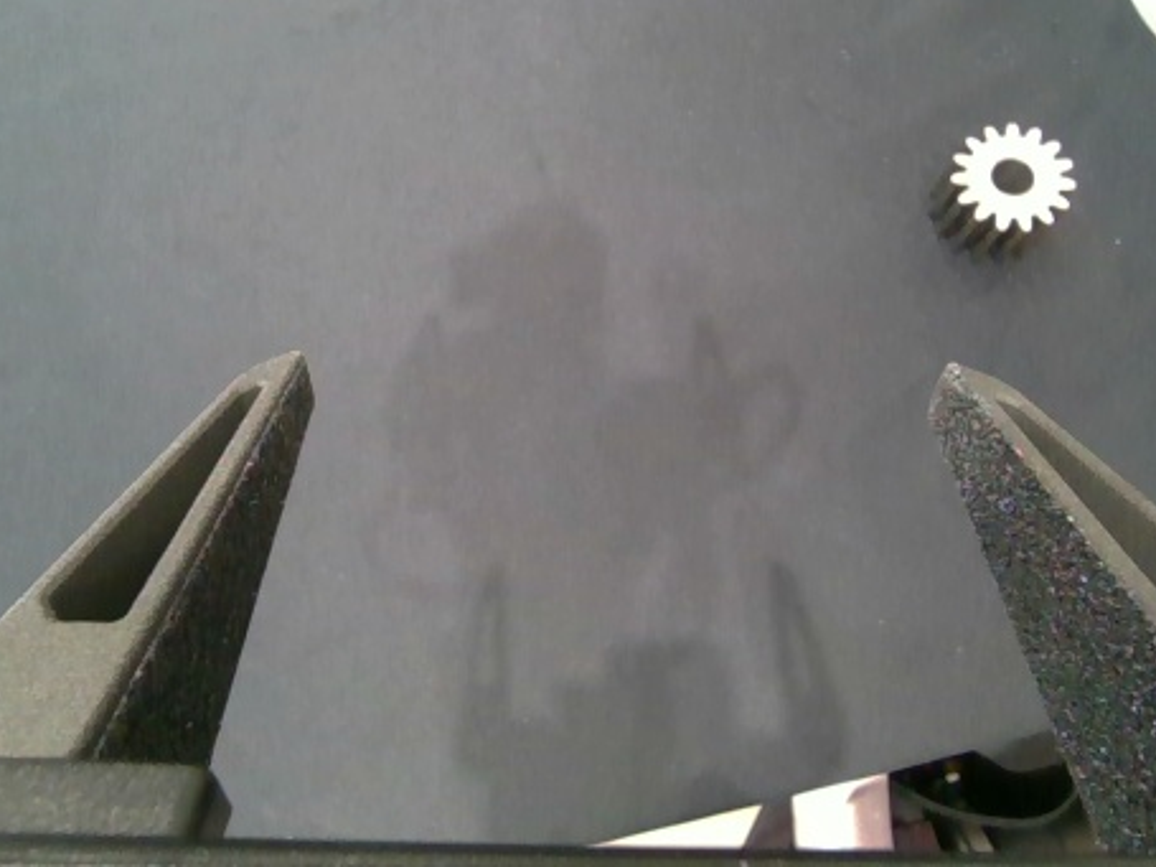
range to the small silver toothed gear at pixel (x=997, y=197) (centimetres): 29.1
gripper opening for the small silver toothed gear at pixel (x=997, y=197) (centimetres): 3.9
